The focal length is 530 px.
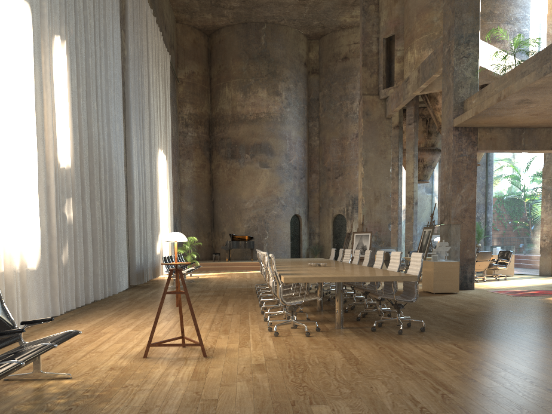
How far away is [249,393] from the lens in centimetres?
388

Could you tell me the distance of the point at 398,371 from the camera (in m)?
4.51

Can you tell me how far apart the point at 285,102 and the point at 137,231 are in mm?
14082

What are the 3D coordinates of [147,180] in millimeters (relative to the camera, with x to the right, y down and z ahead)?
(-3855, -763, 16170)

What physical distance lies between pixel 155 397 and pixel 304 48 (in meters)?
25.7

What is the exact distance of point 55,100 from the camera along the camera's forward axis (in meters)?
8.48

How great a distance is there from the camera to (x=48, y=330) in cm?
707

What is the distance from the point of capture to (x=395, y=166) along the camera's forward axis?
68.0 feet

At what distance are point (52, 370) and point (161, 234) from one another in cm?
1362

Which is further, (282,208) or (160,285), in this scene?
(282,208)

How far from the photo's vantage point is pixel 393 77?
2111 centimetres

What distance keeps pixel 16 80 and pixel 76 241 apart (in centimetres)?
295

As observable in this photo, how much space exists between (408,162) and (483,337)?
13309mm

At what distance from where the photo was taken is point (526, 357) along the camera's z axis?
5.03 m

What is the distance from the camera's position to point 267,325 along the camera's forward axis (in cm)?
728

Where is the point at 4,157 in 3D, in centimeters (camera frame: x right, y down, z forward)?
(-326, -58, 652)

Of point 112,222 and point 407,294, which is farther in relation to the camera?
point 112,222

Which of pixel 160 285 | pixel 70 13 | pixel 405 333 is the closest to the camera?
pixel 405 333

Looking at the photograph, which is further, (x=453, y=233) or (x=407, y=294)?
(x=453, y=233)

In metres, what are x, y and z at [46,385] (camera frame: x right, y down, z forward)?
(-1.91, 1.47, 4.22)

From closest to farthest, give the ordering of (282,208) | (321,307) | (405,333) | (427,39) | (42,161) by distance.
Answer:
1. (405,333)
2. (42,161)
3. (321,307)
4. (427,39)
5. (282,208)

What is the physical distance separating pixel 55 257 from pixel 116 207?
13.3 feet

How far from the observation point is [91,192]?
33.4 ft
